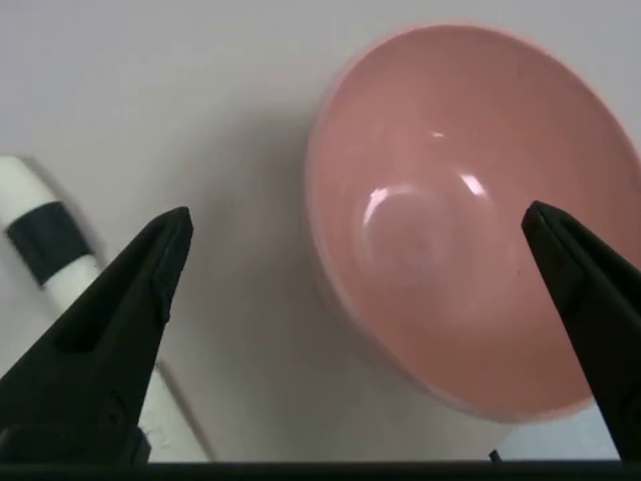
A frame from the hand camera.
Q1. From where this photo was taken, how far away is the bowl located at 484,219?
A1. Close to 22.9 centimeters.

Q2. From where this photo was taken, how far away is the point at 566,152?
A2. Close to 19.8 centimeters.

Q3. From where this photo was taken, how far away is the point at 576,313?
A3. Close to 10.2 centimeters.

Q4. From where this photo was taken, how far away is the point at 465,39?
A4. Close to 18.7 centimeters.

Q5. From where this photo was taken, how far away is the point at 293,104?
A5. Close to 23.8 centimeters.

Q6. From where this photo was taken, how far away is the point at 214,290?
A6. Close to 20.2 centimeters.

